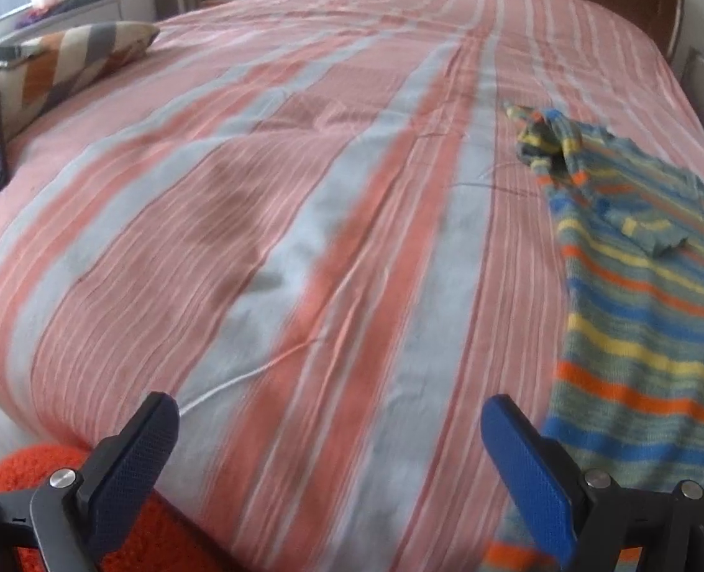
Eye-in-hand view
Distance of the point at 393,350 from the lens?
About 0.157 meters
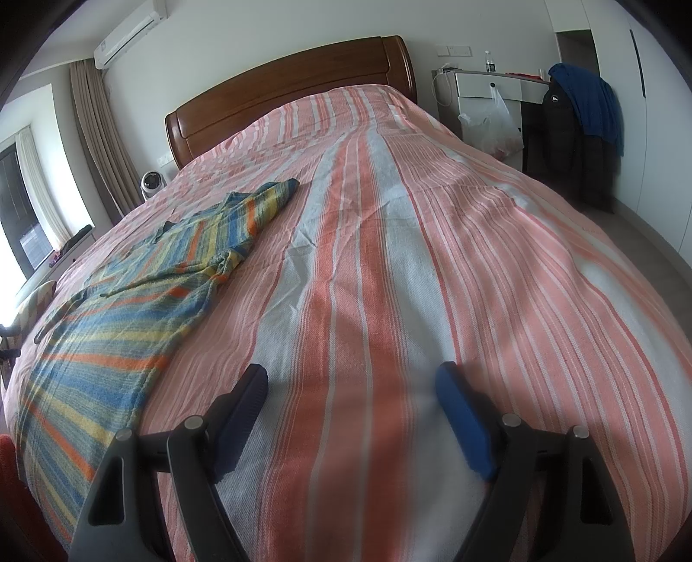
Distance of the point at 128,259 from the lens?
About 0.325 meters
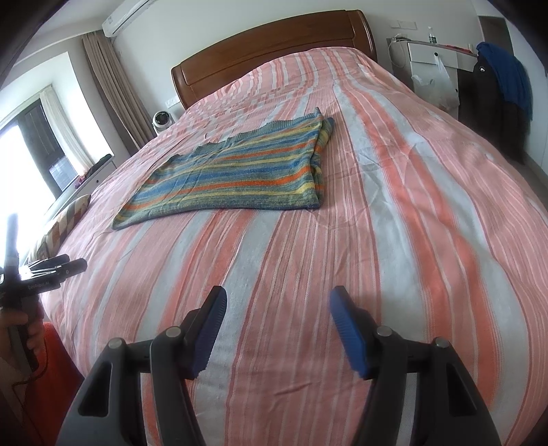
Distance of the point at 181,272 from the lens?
About 0.185 meters
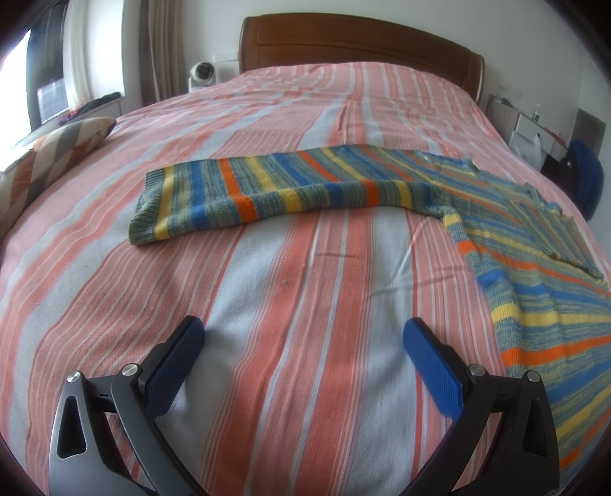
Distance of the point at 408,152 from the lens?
About 0.268 meters
